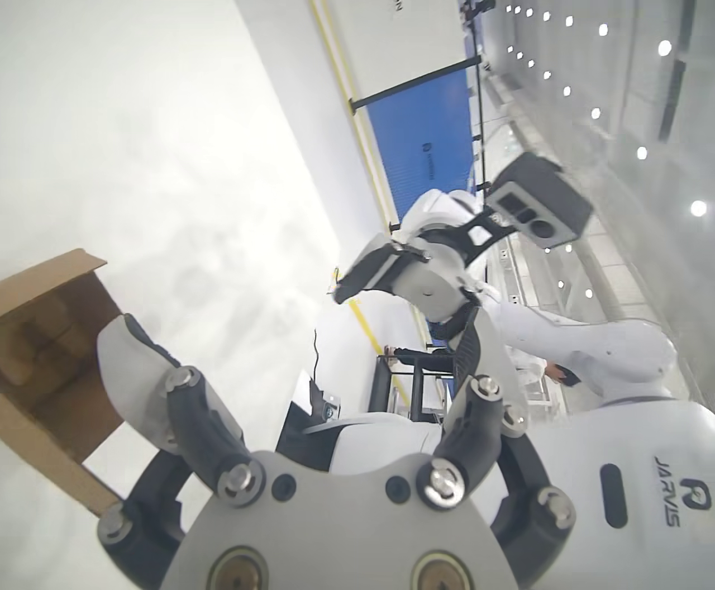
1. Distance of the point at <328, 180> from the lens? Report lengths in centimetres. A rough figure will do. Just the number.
209
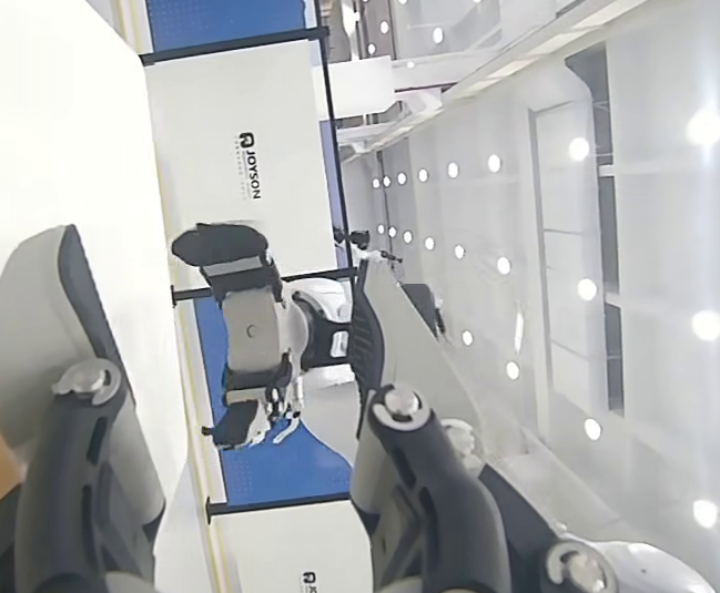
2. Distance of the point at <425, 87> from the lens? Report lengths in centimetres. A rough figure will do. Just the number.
578
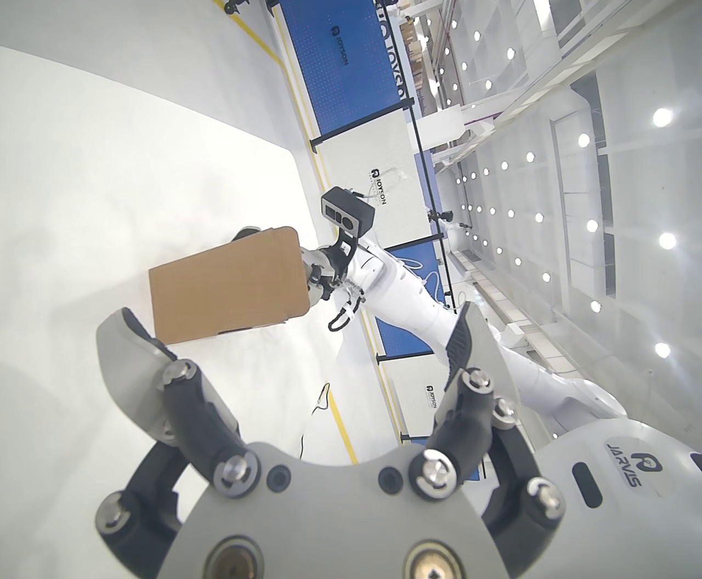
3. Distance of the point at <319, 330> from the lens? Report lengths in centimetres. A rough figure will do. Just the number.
69
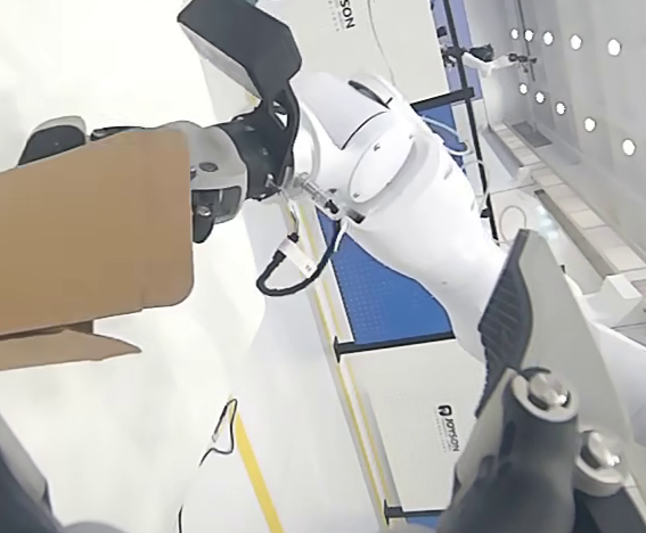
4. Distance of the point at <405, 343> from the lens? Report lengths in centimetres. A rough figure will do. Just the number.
360
